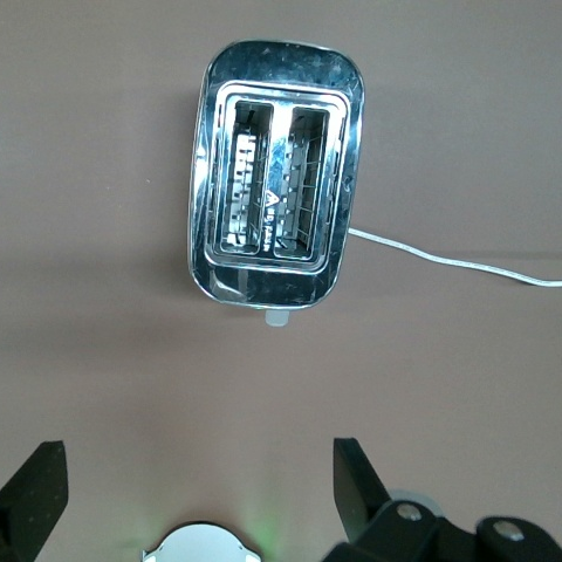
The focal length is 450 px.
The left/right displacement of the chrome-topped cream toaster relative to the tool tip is 5.7 centimeters to the right.
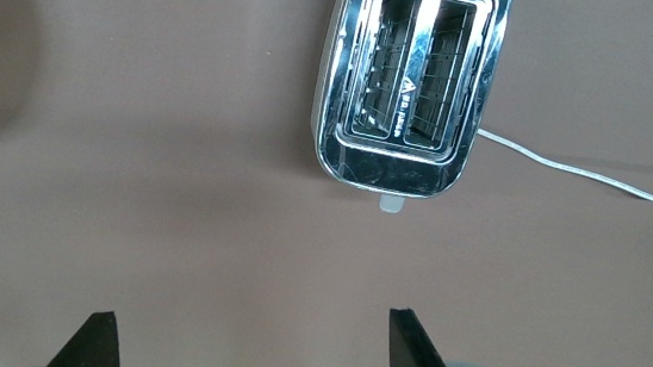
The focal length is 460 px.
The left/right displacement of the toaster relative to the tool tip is 13.4 centimeters to the right.
